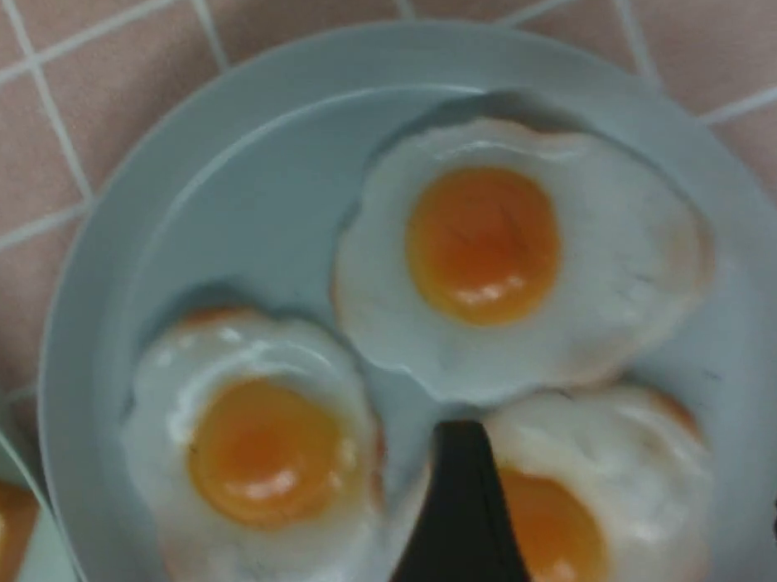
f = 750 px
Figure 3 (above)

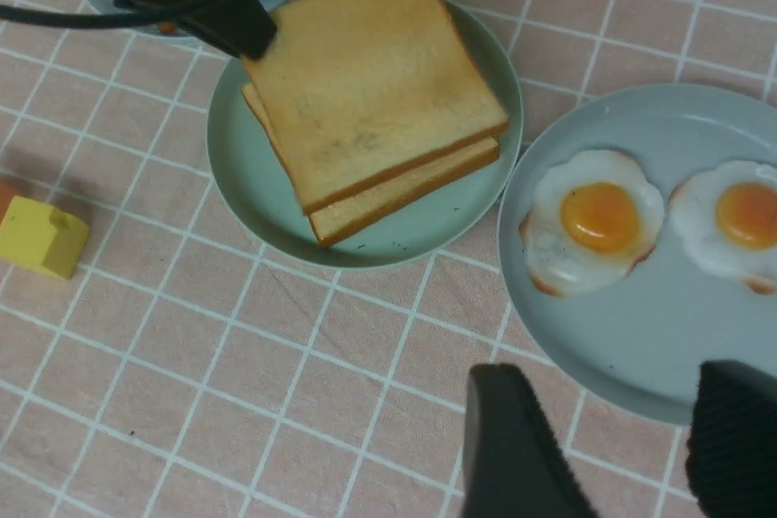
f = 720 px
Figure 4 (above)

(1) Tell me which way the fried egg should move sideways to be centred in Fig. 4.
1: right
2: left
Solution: 2
